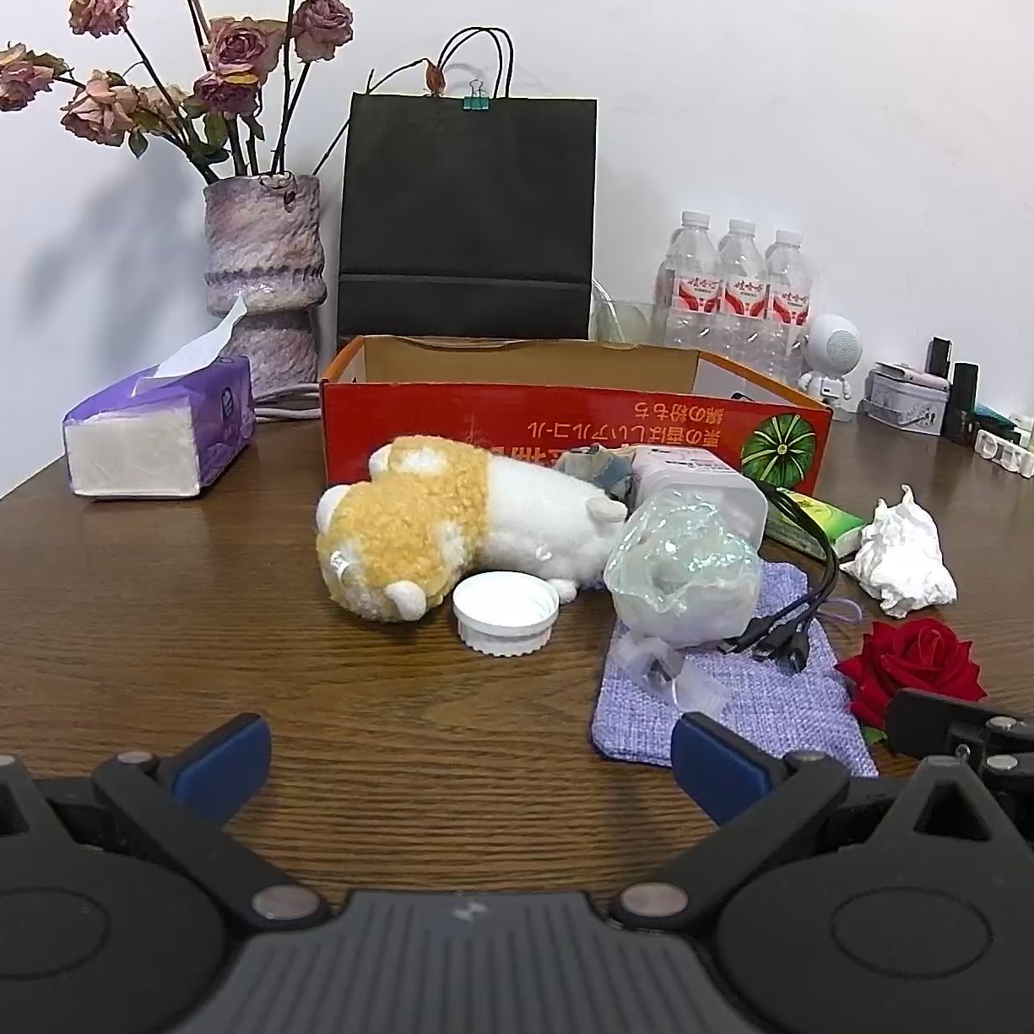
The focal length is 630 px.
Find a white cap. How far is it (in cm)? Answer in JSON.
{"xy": [503, 612], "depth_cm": 24.3}
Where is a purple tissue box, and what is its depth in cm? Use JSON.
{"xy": [147, 437], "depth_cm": 35.7}
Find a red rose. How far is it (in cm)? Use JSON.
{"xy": [921, 654], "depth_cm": 19.3}
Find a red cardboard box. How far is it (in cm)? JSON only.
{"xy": [522, 399], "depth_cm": 36.0}
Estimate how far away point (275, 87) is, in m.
0.570
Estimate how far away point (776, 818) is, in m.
0.074
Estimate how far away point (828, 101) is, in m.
0.572
